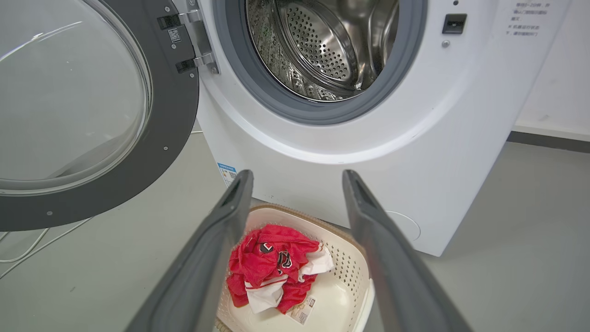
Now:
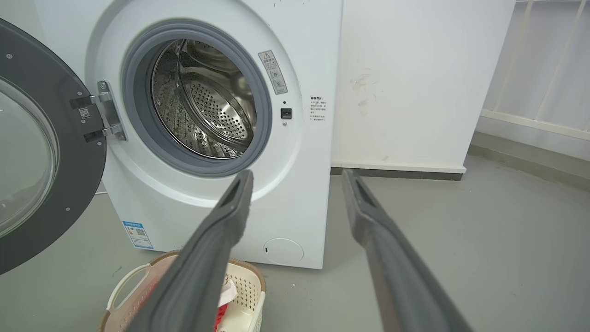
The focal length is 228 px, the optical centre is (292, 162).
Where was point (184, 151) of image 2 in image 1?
[281, 90]
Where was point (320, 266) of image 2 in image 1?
[438, 253]
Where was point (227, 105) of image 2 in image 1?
[330, 34]
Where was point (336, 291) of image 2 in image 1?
[455, 288]
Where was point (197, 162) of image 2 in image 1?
[296, 104]
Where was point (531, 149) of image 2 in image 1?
out of view
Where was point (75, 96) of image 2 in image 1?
[163, 12]
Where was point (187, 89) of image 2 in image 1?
[283, 15]
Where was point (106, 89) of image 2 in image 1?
[195, 6]
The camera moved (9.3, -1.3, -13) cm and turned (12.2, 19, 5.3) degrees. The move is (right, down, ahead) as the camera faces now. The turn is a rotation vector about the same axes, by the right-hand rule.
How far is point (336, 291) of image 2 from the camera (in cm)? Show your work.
Match in image 1: (455, 288)
Lens distortion: too large to triangulate
Depth ≈ 63.1 cm
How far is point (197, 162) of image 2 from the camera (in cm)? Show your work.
Match in image 1: (296, 104)
Lens distortion: small
Without the rotation = (296, 104) rotated by (-12.2, -19, -5.3) degrees = (216, 156)
Shift in x = 216 - 197 = 19 px
Pixels from centre = 216 - 292 = -76 px
Depth = (focal length * move right - pixels from centre * move ahead) / shift = (228 * 9.3 - (-76) * (-13)) / 19 = (2120.4 - 988) / 19 = 1132.4 / 19 = 59.6 cm
